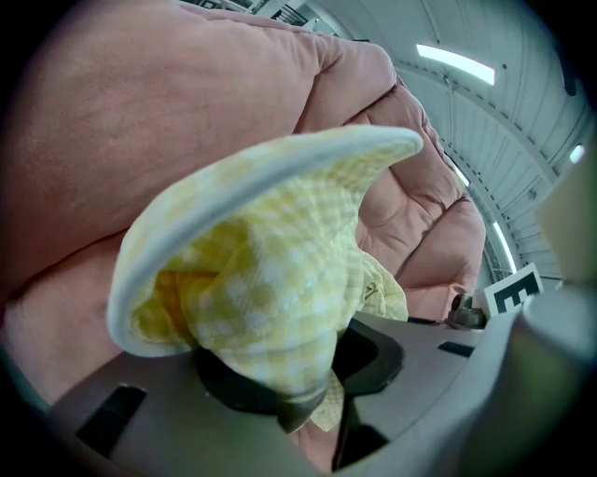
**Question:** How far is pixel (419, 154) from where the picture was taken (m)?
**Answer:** 0.236 metres, roughly.

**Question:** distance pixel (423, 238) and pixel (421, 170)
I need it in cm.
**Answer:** 16.7 centimetres or so.

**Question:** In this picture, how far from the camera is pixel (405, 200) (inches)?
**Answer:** Approximately 11.2 inches.

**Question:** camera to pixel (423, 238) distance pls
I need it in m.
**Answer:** 0.290 metres from the camera.

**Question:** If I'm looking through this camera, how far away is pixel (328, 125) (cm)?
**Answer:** 21.5 centimetres.

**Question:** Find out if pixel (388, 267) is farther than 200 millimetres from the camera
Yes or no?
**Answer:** yes

